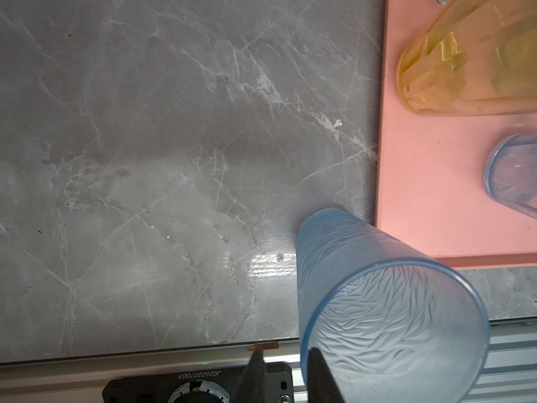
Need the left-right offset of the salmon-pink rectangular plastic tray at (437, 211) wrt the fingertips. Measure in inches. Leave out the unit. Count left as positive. -5.6
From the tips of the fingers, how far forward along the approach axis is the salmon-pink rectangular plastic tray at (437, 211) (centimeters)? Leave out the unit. 15.4
